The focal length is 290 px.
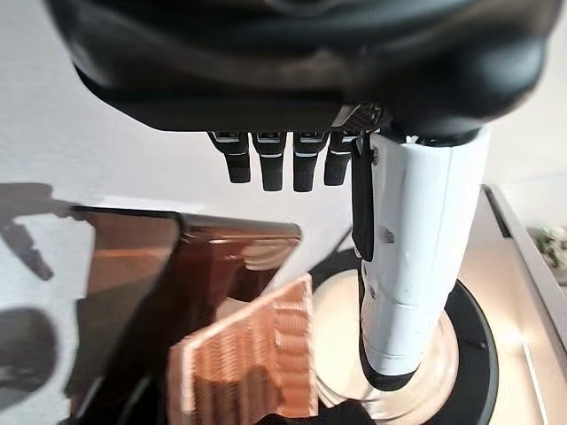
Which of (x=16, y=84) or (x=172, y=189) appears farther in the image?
(x=172, y=189)

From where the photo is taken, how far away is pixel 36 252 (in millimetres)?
435

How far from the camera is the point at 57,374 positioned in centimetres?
44.3

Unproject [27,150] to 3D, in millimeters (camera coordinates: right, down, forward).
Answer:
(-405, -89, 436)

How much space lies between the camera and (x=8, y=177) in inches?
16.34

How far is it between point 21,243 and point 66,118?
21.3cm

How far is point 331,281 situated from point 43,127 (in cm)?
53.5

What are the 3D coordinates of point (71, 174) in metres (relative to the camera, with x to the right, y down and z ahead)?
(-0.371, -0.056, 0.481)

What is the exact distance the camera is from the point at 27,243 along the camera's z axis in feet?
1.40

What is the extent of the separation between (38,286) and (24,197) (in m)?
0.14

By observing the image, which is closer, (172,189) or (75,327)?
(75,327)

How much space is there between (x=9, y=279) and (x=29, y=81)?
30.2 cm

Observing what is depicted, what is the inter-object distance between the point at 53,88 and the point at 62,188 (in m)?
0.17

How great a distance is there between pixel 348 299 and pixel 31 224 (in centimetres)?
51.7

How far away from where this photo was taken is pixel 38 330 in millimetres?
429

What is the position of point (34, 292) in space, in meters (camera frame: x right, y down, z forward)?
(-0.388, 0.127, 0.429)

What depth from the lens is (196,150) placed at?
70.7cm

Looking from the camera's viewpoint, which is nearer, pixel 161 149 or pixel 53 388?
pixel 53 388

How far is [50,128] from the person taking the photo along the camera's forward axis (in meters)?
0.46

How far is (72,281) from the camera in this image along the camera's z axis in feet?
1.54

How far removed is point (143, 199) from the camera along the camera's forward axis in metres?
0.59
